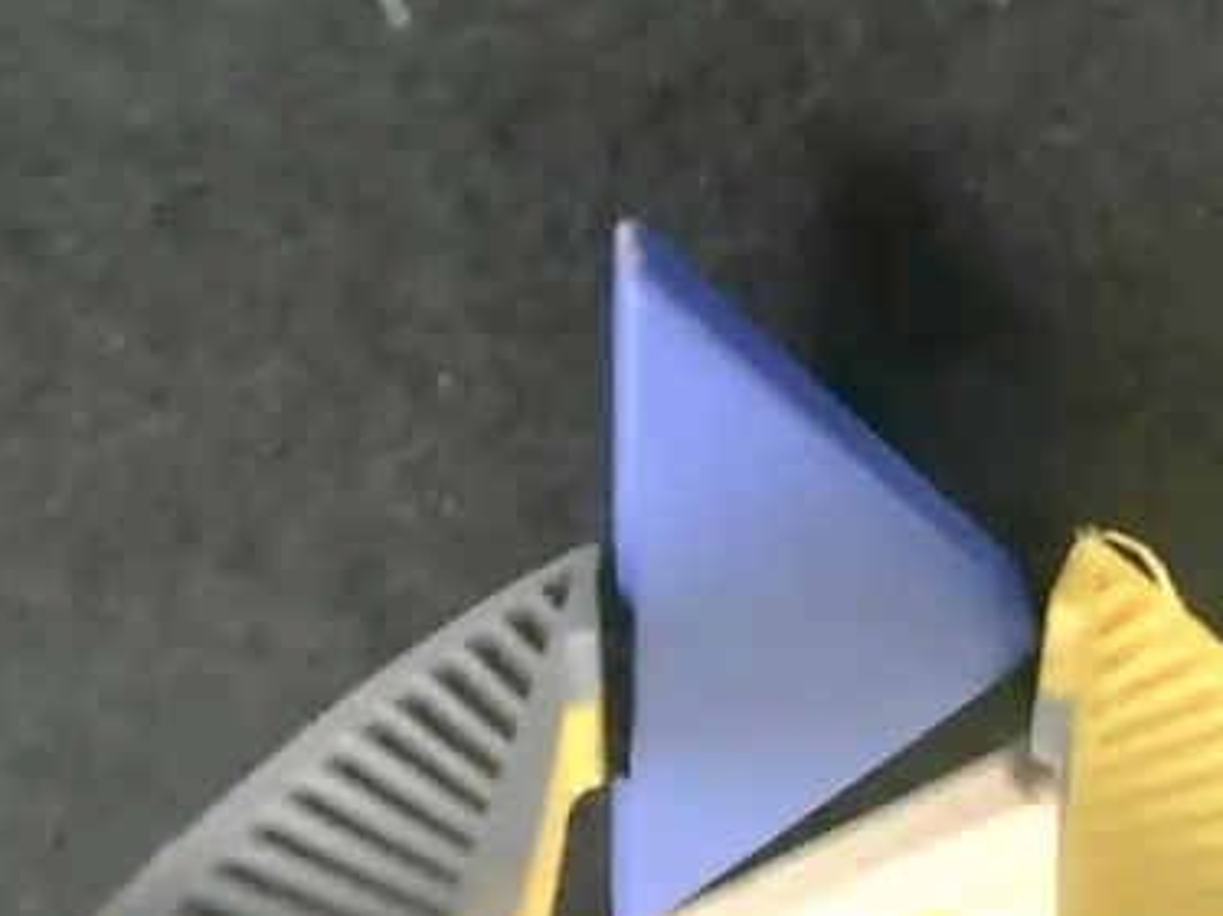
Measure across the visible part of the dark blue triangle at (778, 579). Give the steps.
Physical size ≈ 3.7 cm
Opposite edges: (606, 579), (1021, 579)
Apparent size = 1021 - 606 = 415 px
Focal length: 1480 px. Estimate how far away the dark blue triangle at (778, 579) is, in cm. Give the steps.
Depth = focal length · physical size / apparent size = 1480 · 3.7 / 415 = 13.2 cm
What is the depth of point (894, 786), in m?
0.158
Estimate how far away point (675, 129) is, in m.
0.116
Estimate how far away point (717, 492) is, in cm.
12.2
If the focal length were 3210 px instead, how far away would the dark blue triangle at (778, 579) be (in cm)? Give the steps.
Depth = focal length · physical size / apparent size = 3210 · 3.7 / 415 = 28.6 cm
